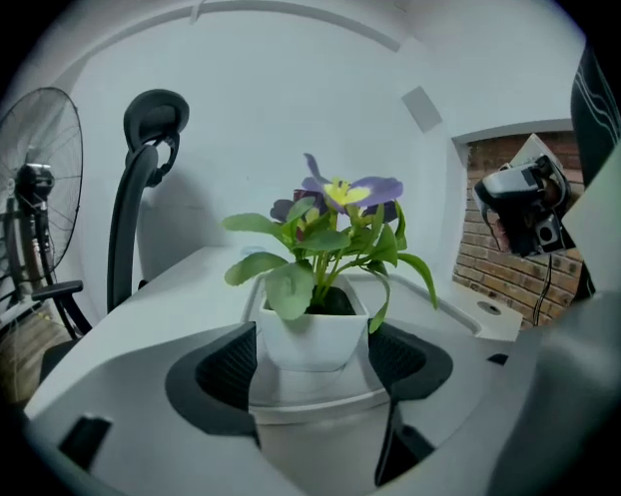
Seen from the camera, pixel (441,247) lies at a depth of 22.7 in.
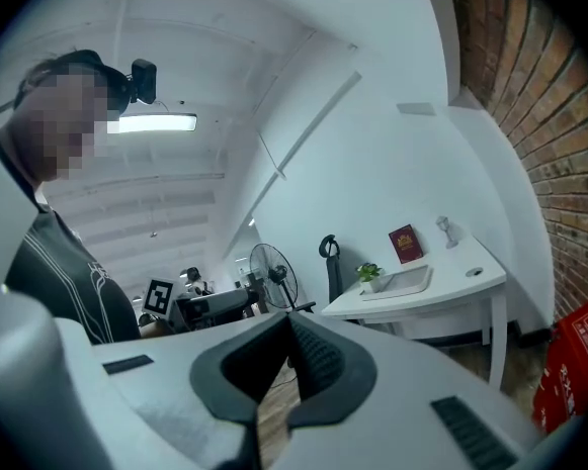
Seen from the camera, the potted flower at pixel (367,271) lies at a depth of 24.9 in.
